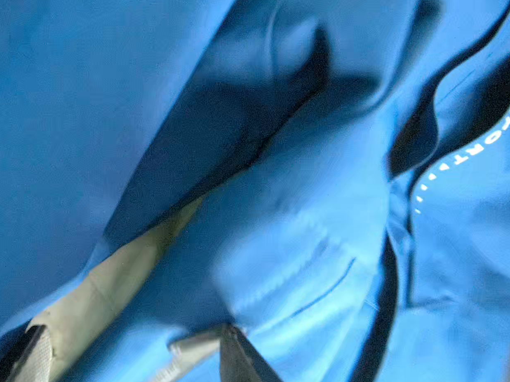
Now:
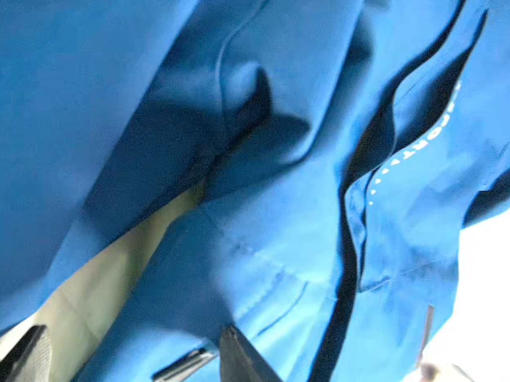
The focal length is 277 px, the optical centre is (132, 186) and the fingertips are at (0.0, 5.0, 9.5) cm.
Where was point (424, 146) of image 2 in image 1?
[480, 151]
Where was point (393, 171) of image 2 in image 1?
[442, 178]
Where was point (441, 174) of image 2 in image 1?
[498, 190]
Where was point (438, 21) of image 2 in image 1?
[490, 11]
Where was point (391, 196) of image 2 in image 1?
[440, 208]
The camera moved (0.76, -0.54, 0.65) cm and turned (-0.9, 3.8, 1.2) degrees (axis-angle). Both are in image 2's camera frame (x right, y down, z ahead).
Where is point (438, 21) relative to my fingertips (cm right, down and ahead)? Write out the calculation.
Match in image 1: (490, 11)
Lens distortion: small
With the camera's turn undone = (490, 11) rotated by (0.9, -3.8, -1.2) degrees = (444, 12)
Shift in y = 12 - 21 = -9 px, too small to triangulate
Depth ≈ 12.1 cm
Right of the camera ≈ 13.4 cm
Down from the camera ≈ -6.8 cm
Offset = (right, down, depth) - fingertips = (13.4, -6.8, 12.1) - (0.0, 5.0, 9.5) = (13.4, -11.8, 2.6) cm
Would closing now pinch that exact spot? no
